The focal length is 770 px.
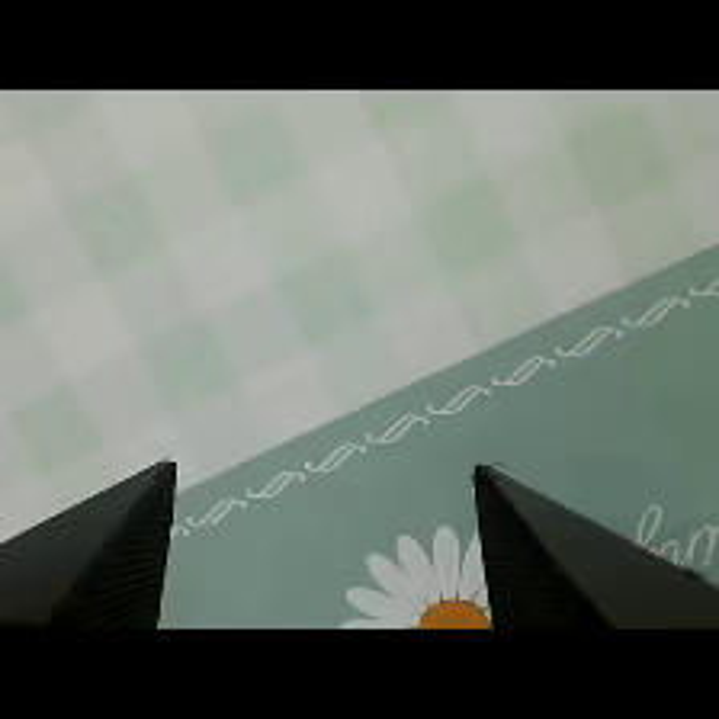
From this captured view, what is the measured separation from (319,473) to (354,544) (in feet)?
0.138

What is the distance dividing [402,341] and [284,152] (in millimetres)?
111

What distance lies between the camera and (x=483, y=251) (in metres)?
0.382

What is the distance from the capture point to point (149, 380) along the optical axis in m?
0.397

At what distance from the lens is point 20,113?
38.2 centimetres

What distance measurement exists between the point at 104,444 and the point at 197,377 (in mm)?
62

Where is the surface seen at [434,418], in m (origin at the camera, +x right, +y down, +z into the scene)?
(0.051, 0.024, 0.393)

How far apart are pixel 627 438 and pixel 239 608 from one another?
22.1cm

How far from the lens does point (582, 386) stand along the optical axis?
38.7 centimetres

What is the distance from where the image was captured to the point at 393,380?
0.392 m

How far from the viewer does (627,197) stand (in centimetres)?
37.6

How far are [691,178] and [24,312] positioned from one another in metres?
0.339

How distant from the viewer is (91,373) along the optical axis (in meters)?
0.398

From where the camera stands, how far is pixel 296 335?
391mm

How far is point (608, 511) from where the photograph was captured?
39.5cm

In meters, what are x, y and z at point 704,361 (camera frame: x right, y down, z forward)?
(0.184, -0.005, 0.383)

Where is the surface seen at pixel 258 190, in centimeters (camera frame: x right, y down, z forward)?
(-3.8, -9.0, 38.2)

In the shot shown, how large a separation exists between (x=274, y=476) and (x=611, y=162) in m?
0.230
